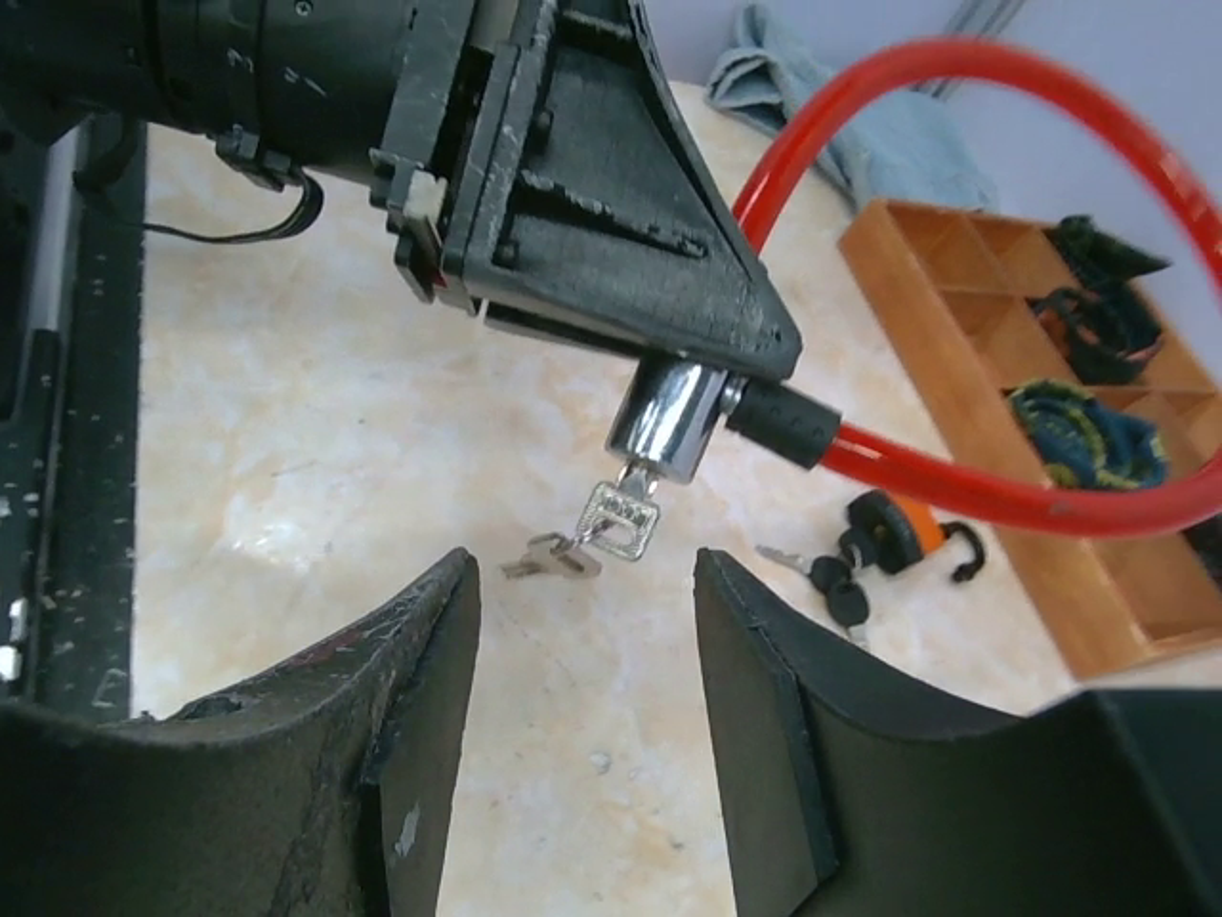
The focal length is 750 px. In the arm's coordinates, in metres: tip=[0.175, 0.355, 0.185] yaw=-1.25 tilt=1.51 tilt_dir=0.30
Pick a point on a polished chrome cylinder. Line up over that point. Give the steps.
Polished chrome cylinder: pixel (663, 428)
Where the gripper would land: (428, 775)
Offset right in the image ≈ 0.020 m
Offset up in the image ≈ 0.044 m
Image right, in the arm's axes = (cos(yaw), sin(yaw)) = (cos(-1.25), sin(-1.25)) = (0.315, -0.949)
Image up, in the arm's axes = (-sin(yaw), cos(yaw)) = (0.949, 0.315)
Move = offset right × image right + offset up × image up = 0.020 × (0.315, -0.949) + 0.044 × (0.949, 0.315) = (0.048, -0.005) m
New position = tip + move = (0.175, 0.355) + (0.048, -0.005) = (0.223, 0.350) m
Length of the move = √(0.048² + (-0.005)²) = 0.048 m
Lined up already (within 0.02 m)? 0.048 ≥ 0.02, so no
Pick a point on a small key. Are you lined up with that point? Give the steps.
Small key: pixel (846, 600)
Where the gripper would land: (428, 775)
Offset right in the image ≈ 0.195 m
Offset up in the image ≈ 0.099 m
Image right, in the arm's axes = (cos(yaw), sin(yaw)) = (cos(-1.25), sin(-1.25)) = (0.315, -0.949)
Image up, in the arm's axes = (-sin(yaw), cos(yaw)) = (0.949, 0.315)
Move = offset right × image right + offset up × image up = 0.195 × (0.315, -0.949) + 0.099 × (0.949, 0.315) = (0.155, -0.154) m
New position = tip + move = (0.175, 0.355) + (0.155, -0.154) = (0.330, 0.201) m
Length of the move = √(0.155² + (-0.154)²) = 0.218 m
Lined up (within 0.02 m)? 0.218 ≥ 0.02, so no
